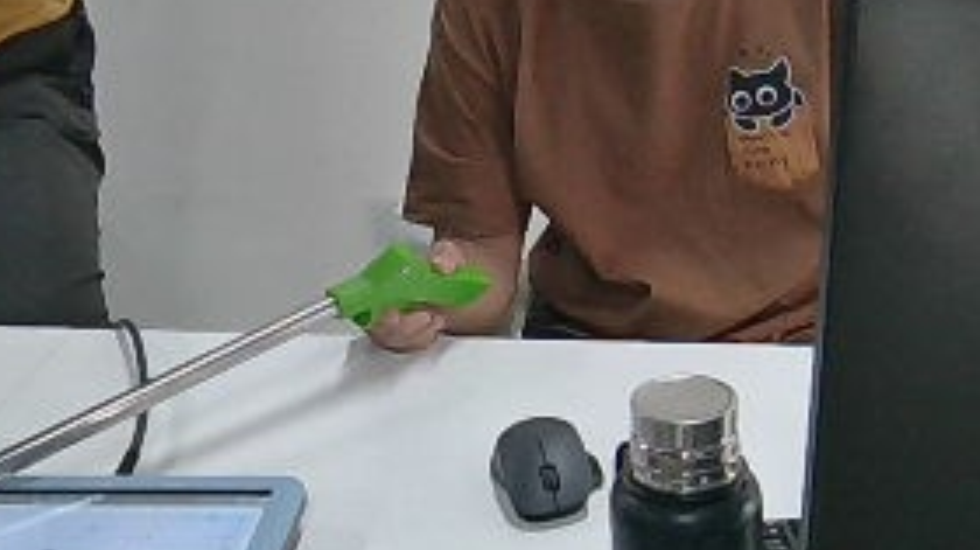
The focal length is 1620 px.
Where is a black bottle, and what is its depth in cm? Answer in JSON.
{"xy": [687, 499], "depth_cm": 73.8}
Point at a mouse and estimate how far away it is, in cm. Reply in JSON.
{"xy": [540, 464], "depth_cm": 109.2}
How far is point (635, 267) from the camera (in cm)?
155.0
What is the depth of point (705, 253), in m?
1.54
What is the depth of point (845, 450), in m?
0.59
